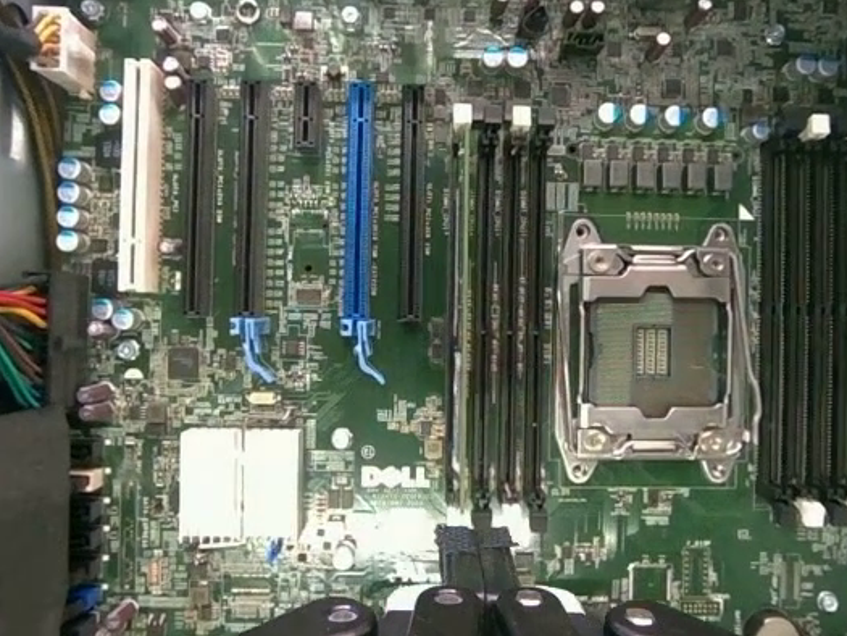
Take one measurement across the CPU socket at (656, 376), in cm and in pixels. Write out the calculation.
Real size ≈ 8.3 cm
Edge pixels: (656, 247), (656, 459)
Size in pixels = 459 − 247 = 212 px
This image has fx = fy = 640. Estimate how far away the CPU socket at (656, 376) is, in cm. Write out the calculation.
Depth = focal length × real size ÷ size in pixels = 640 × 8.3 ÷ 212 = 25.1 cm
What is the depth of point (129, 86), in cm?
23.1
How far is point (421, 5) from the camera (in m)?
0.25
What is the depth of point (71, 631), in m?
0.23
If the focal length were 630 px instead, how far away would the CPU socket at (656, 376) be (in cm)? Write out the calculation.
Depth = focal length × real size ÷ size in pixels = 630 × 8.3 ÷ 212 = 24.7 cm
